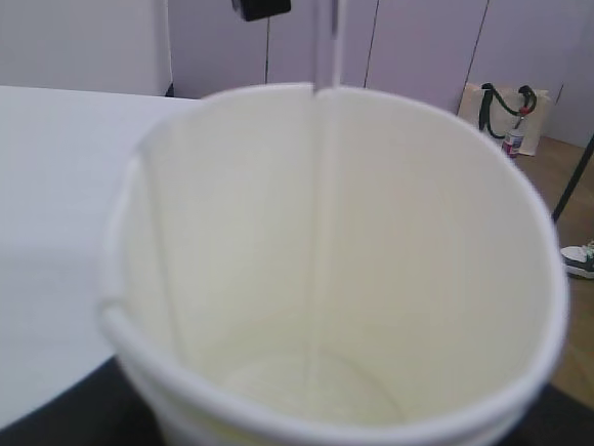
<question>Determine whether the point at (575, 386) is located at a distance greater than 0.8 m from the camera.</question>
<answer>yes</answer>
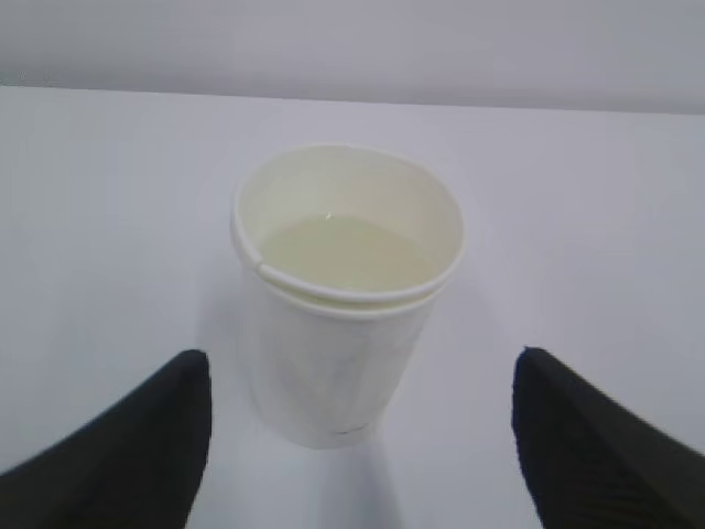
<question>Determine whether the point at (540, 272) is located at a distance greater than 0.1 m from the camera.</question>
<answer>yes</answer>
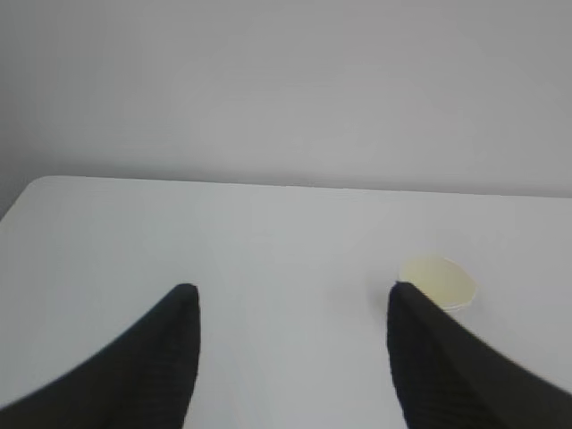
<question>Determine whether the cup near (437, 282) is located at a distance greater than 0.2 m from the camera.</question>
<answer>yes</answer>
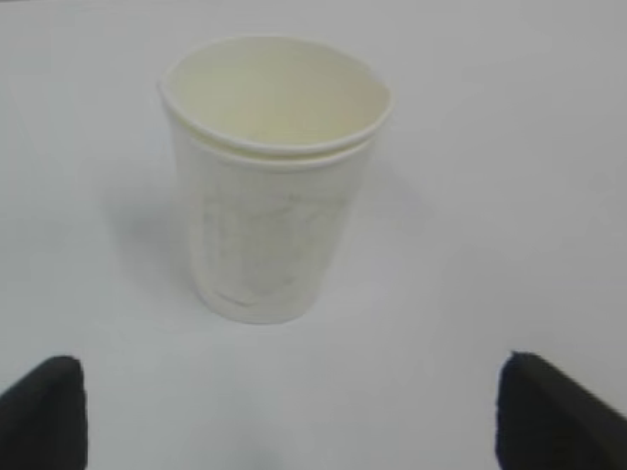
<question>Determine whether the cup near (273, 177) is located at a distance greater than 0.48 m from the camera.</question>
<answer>no</answer>
